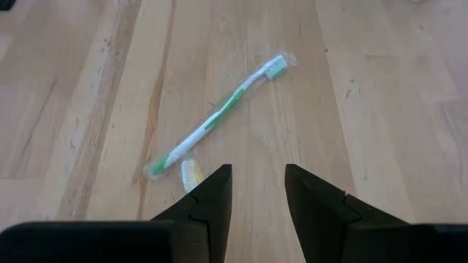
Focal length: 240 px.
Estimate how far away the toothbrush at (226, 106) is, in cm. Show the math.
Actual span: about 18.7 cm
Edges: (147, 173), (285, 58)
Span in pixels = sqrt((285 - 147)^2 + (173 - 58)^2) = 180 px
Distance from the camera = focal length * actual span / span in pixels = 240 * 18.7 / 180 = 24.9 cm
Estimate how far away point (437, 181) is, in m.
0.214
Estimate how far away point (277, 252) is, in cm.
18.7
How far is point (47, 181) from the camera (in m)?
0.207
